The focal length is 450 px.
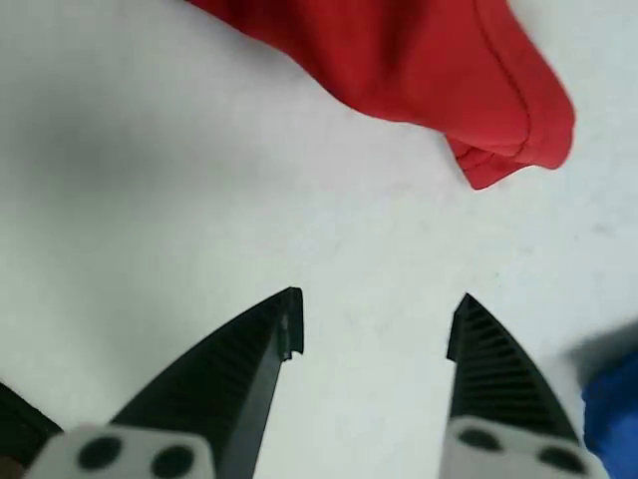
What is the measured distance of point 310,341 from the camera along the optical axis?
21.7 cm

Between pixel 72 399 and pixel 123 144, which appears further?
pixel 72 399

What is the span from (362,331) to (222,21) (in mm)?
143

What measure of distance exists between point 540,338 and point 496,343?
0.126 metres

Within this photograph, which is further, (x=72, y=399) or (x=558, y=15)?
(x=72, y=399)

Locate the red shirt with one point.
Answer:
[419, 60]

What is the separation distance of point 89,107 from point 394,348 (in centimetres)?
16.7

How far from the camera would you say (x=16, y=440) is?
0.802ft

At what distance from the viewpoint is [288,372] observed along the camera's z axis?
0.225m

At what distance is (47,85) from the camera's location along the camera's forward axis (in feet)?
0.556

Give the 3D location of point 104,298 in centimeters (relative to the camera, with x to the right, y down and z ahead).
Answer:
(-10.4, 2.7, 20.9)

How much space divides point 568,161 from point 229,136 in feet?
0.439

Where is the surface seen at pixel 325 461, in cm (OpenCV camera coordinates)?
(-0.2, 12.4, 25.2)

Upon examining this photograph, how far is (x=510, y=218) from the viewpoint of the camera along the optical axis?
0.189 metres

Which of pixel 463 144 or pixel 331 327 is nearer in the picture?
pixel 463 144

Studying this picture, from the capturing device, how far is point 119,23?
0.524 feet

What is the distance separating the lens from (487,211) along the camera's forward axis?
188 millimetres

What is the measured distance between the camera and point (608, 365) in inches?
8.66
